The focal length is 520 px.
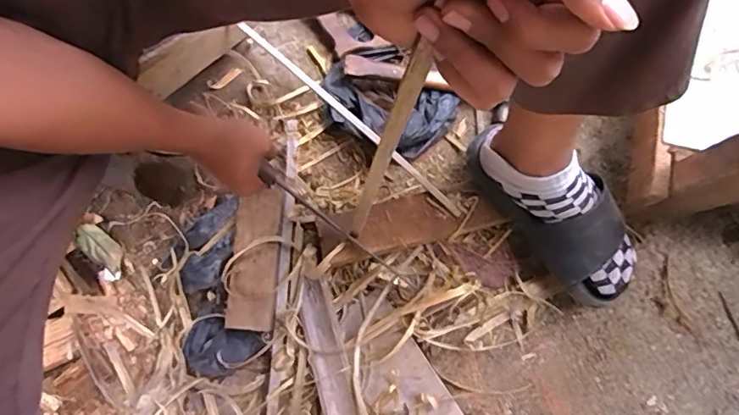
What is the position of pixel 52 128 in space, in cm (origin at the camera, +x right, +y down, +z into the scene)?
(-21.4, -5.4, 35.1)

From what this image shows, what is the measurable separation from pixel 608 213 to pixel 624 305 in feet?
0.509

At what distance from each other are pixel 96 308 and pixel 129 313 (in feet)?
0.151

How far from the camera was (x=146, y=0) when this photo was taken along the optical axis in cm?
41.9

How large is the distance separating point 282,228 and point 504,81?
18.36 inches

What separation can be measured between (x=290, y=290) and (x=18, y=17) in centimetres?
40.7

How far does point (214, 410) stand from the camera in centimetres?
65.7

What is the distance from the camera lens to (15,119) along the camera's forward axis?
32.7 cm

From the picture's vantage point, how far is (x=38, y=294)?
42.8 centimetres

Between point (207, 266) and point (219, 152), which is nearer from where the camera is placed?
point (219, 152)

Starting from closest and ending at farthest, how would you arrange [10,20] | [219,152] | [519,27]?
1. [519,27]
2. [10,20]
3. [219,152]

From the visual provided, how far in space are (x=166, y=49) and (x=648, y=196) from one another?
59.9cm

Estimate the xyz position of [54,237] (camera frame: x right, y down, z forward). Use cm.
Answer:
(-26.1, 2.5, 43.0)

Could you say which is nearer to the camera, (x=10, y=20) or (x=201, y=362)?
(x=10, y=20)

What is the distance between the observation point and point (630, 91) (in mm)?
407

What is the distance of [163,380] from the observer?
64.6 centimetres

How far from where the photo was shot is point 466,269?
2.286 feet

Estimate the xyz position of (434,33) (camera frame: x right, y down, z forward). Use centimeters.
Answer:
(3.0, -7.9, 23.6)

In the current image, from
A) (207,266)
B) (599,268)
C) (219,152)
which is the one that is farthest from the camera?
(207,266)

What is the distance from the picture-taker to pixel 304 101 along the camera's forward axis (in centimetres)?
76.4

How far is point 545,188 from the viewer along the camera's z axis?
0.585 m

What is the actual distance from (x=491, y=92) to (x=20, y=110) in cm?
29.1

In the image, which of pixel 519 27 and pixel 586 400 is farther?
pixel 586 400
